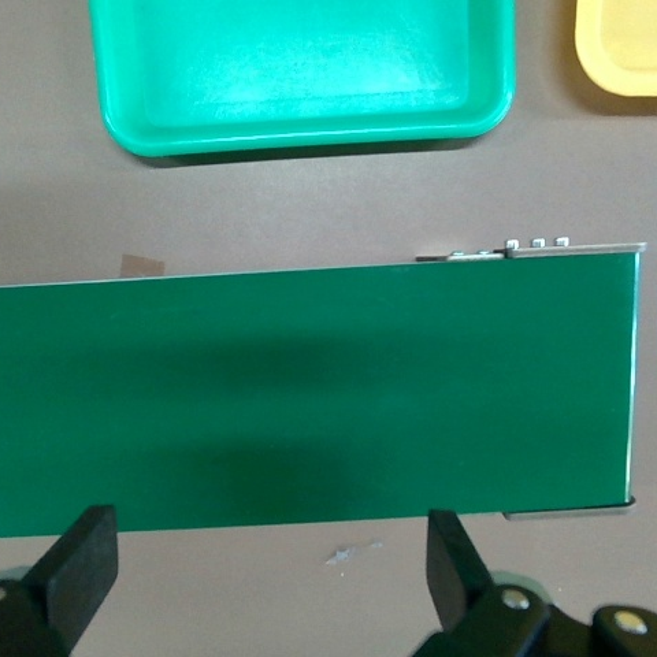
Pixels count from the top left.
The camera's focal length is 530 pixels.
Relative to the gripper, is the green tray at pixel x=200, y=75 on the left?
1) Yes
2) No

1

Does the end effector need a leftward or rightward shift to align with the yellow tray at pixel x=641, y=47?
1) right
2) left

1

Approach-axis distance from fingertips to the yellow tray at pixel x=641, y=47, please.
1) 13 cm
2) 20 cm
3) 9 cm
4) 30 cm

2

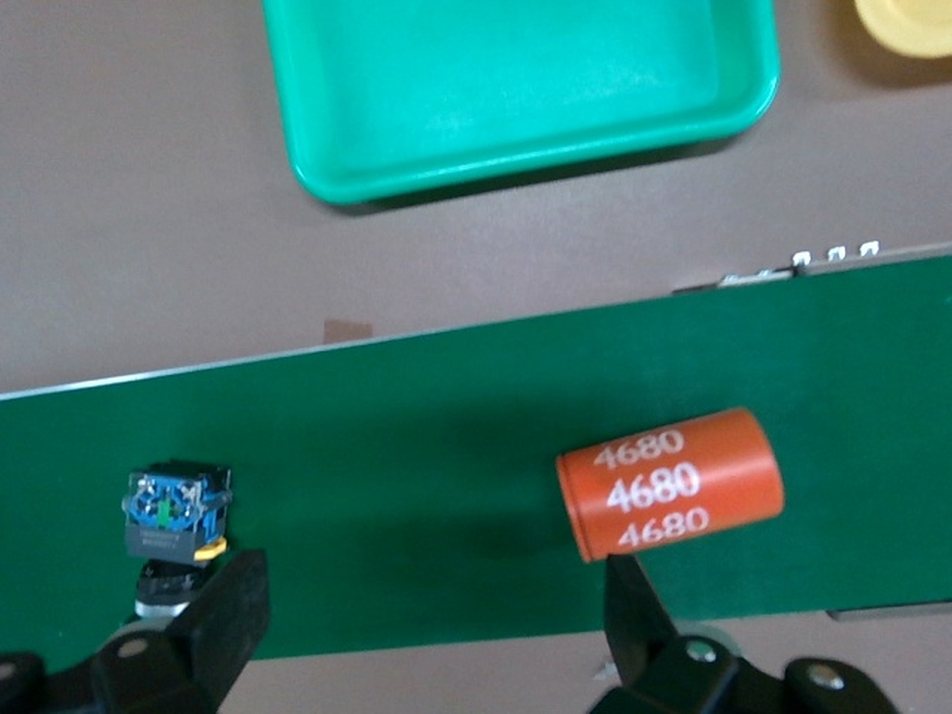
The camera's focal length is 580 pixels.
Relative to the gripper, is the green tray at pixel x=408, y=95 on the left?
1) No
2) Yes

2

Approach-axis distance from fingertips to the green tray at pixel x=408, y=95, please.
1) 18 cm
2) 11 cm

1

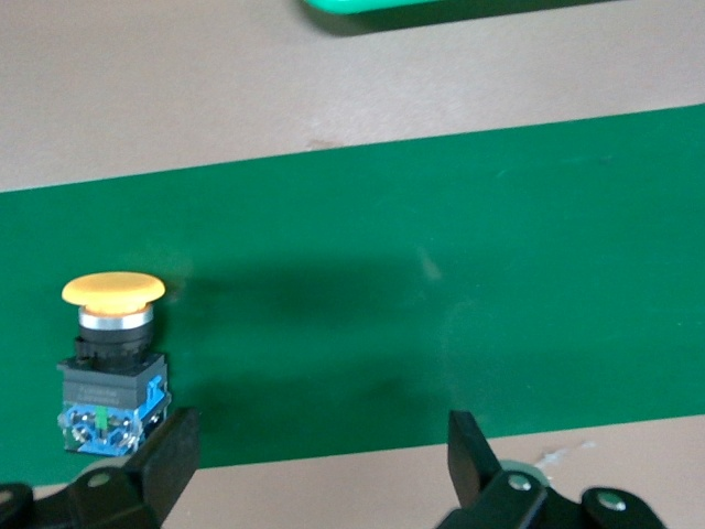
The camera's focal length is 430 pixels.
Relative to the gripper, is the yellow-capped button at pixel x=111, y=294 on the left?
1) Yes
2) No

1

